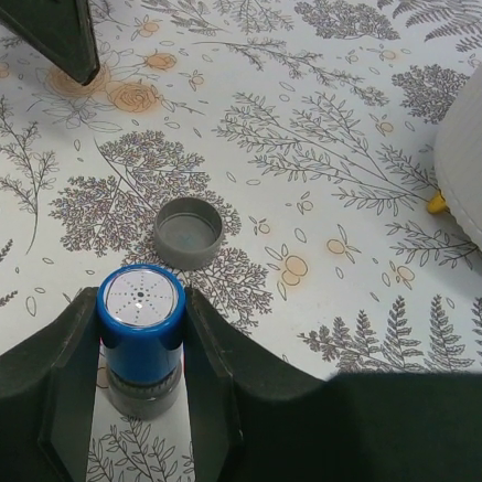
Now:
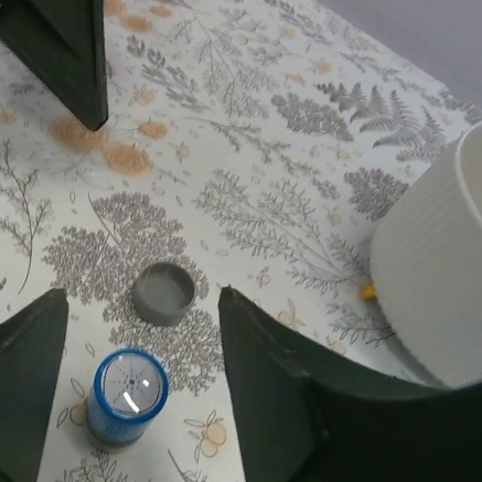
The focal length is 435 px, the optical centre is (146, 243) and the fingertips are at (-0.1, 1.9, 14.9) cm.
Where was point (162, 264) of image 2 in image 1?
[182, 199]
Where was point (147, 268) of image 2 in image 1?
[165, 207]
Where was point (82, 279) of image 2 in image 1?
[94, 230]
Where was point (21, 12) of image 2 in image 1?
out of view
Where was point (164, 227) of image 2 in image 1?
[183, 163]
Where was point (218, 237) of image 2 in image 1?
[247, 166]
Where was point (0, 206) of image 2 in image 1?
[0, 165]
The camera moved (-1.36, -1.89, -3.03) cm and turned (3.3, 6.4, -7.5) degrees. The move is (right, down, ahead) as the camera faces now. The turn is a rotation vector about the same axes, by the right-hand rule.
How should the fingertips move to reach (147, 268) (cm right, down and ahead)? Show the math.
In image 1: (165, 207)
Lens distortion: small
Corrected for the turn = (165, 207) rotated by (-3.3, -6.4, 7.5) degrees = (119, 232)
Shift in y = 232 - 268 = -36 px
Pixels from centre = 232 - 243 = -11 px
Depth = (focal length × move down - pixels from centre × move ahead) / shift = (435 × (-1.89) - (-11) × (-3.03)) / (-36) = (-822.15 - 33.33) / (-36) = -855.48 / (-36) = 23.8 cm
Right of the camera = (x - centre x) × depth / focal length = (147 - 146) × 23.8 / 435 = 0.1 cm
Down from the camera = (y - centre y) × depth / focal length = (268 - 243) × 23.8 / 435 = 1.4 cm
Offset = (right, down, depth) - fingertips = (0.1, 1.4, 23.8) - (-0.1, 1.9, 14.9) = (0.2, -0.5, 8.9) cm
Is that point where the fingertips would close? no
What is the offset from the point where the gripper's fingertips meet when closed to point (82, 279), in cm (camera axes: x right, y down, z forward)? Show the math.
In image 1: (94, 230)
Lens distortion: small
Corrected for the turn = (94, 230) rotated by (-3.3, -6.4, 7.5) degrees = (45, 245)
Shift in x = 45 - 82 = -37 px
Pixels from centre = 45 - 146 = -101 px
Depth = (focal length × move right - pixels from centre × move ahead) / shift = (435 × (-1.36) - (-101) × (-3.03)) / (-37) = (-591.6 - 306.03) / (-37) = -897.63 / (-37) = 24.3 cm
Right of the camera = (x - centre x) × depth / focal length = (82 - 146) × 24.3 / 435 = -3.6 cm
Down from the camera = (y - centre y) × depth / focal length = (279 - 243) × 24.3 / 435 = 2.0 cm
Offset = (right, down, depth) - fingertips = (-3.6, 2.0, 24.3) - (-0.1, 1.9, 14.9) = (-3.5, 0.1, 9.4) cm
Is that point where the fingertips would close? no
